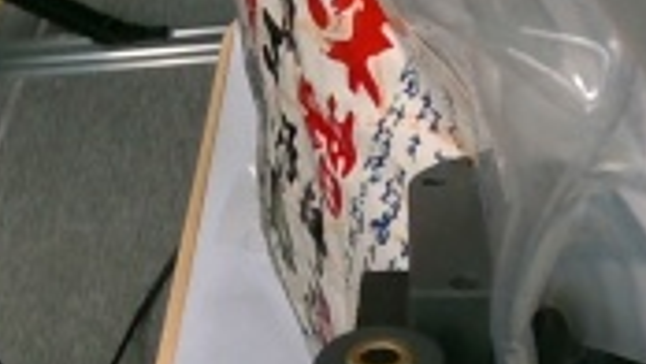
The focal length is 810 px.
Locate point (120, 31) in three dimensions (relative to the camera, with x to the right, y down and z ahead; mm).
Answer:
(-344, -262, 1456)

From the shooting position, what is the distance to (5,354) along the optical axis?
3.844 ft

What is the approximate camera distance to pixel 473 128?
0.308ft

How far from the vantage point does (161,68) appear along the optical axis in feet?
4.670

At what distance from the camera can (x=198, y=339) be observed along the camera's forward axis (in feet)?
1.056

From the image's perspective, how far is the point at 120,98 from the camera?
140.7 centimetres

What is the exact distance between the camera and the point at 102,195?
51.11 inches

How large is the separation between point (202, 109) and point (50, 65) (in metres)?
0.327

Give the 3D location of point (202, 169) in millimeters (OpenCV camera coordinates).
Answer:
(-54, -6, 387)

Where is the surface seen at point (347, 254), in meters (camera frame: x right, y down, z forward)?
(0.005, 0.013, 0.146)

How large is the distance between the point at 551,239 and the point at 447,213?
1.4cm

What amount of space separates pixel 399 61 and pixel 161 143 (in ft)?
4.096

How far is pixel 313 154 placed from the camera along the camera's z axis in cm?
15.6

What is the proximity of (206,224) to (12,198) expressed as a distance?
1.068 meters

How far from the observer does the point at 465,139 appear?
0.312 feet

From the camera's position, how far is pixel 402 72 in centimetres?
10.8
